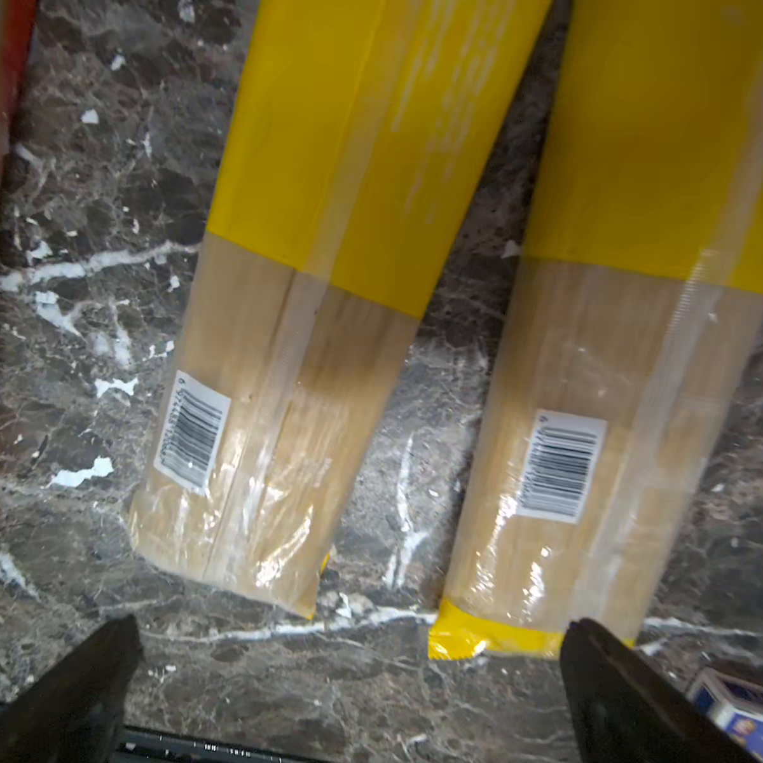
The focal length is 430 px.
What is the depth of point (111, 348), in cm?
17.8
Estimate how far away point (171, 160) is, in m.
0.158
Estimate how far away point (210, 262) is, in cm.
14.7
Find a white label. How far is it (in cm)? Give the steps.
Location: (191, 438)
Opposite edges: (178, 483), (204, 384)
Size in pixels = sqrt((204 - 178)**2 + (483 - 384)**2) = 102 px
Physical size ~ 3.8 cm
Depth = focal length * physical size / size in pixels = 430 * 3.8 / 102 = 16.0 cm
